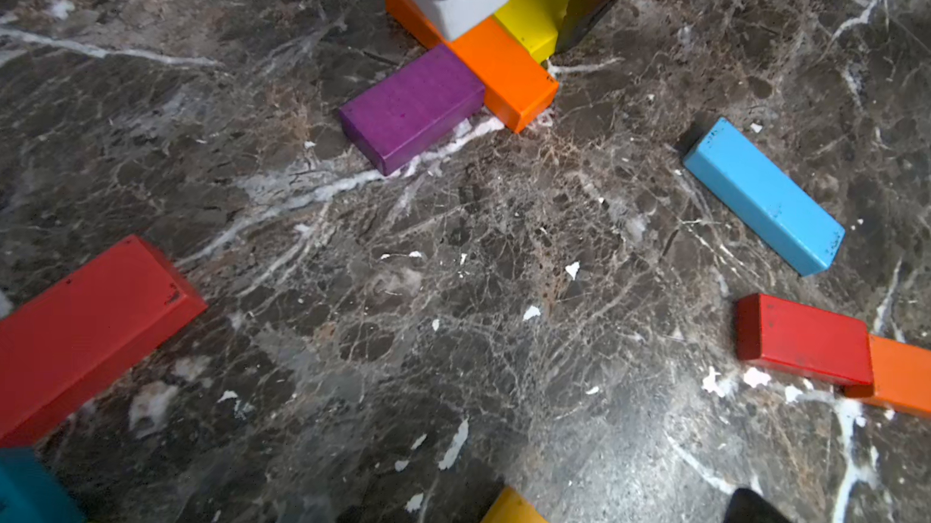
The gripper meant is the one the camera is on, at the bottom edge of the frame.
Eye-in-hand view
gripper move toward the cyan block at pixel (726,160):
11 centimeters to the right / 5 centimeters up / 15 centimeters forward
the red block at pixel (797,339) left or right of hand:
right
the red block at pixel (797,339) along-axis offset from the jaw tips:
9 centimeters
